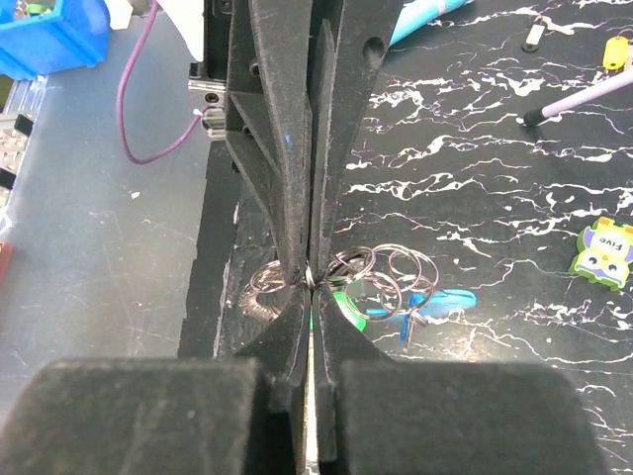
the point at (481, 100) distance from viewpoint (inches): 20.2
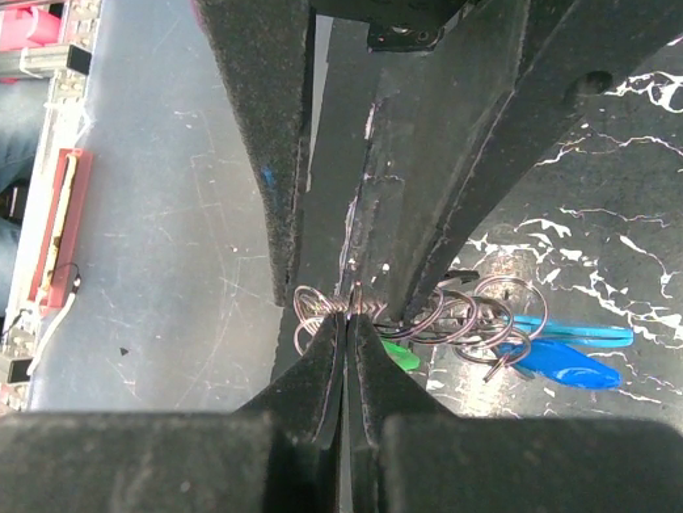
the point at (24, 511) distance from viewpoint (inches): 1.2
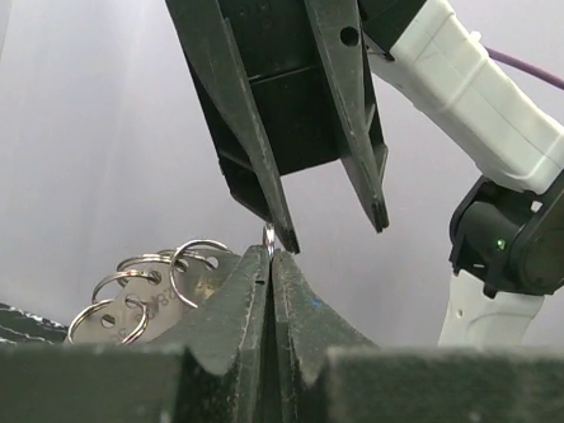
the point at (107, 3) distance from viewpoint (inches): 29.8
